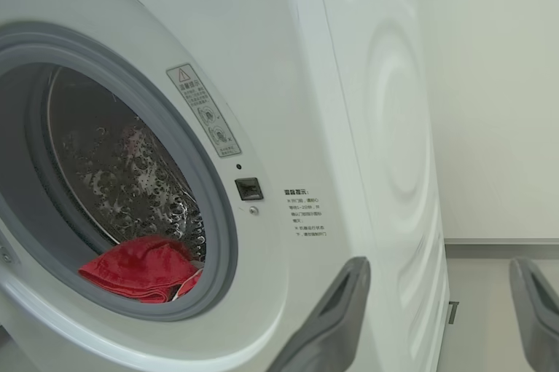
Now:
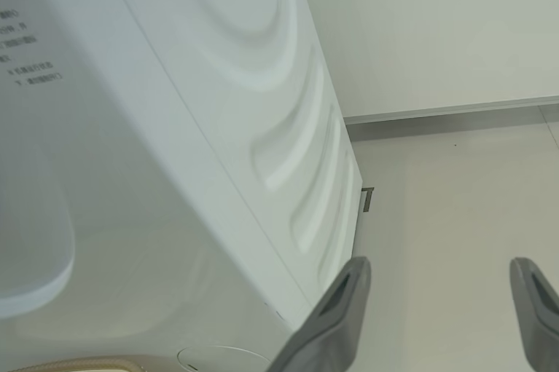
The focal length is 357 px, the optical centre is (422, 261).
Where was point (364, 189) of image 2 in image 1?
[451, 303]
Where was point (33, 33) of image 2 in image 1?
[321, 210]
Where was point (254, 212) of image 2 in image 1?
[393, 323]
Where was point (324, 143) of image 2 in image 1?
[432, 266]
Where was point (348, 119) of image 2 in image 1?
[447, 241]
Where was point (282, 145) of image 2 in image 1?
[411, 271]
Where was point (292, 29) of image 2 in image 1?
[426, 184]
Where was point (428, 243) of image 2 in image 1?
[508, 360]
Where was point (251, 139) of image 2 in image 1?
[398, 269]
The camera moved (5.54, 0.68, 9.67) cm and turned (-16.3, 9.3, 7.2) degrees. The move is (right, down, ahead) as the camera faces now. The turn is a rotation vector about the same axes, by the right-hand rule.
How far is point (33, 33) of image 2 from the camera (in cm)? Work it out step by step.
In image 1: (321, 210)
Lens distortion: too large to triangulate
Estimated depth ≈ 17.3 cm
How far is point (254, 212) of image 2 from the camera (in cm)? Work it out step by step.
In image 1: (393, 323)
Lens distortion: small
With the camera's turn undone = (393, 323) rotated by (16.3, -9.3, -7.2) degrees = (335, 228)
Disparity in x = 335 − 254 = 81 px
Pixels from centre = 335 − 422 = -87 px
Depth = (focal length × move right − pixels from centre × move ahead) ÷ disparity = (357 × 5.54 − (-87) × 9.67) ÷ 81 = (1977.78 − (-841.29)) ÷ 81 = 2819.07 ÷ 81 = 34.8 cm
